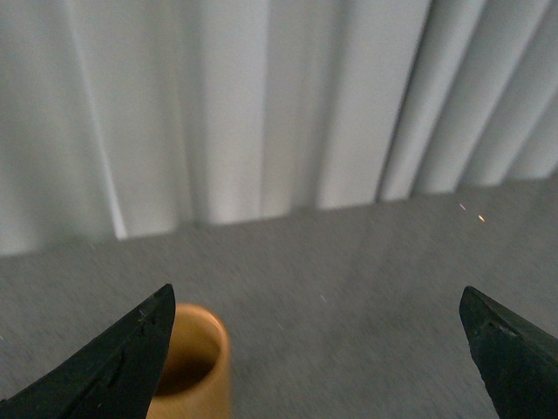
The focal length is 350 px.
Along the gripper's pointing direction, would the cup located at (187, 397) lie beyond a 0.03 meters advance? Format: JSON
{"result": true}

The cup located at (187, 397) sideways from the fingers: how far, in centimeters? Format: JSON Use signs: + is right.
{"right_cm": -6.9}

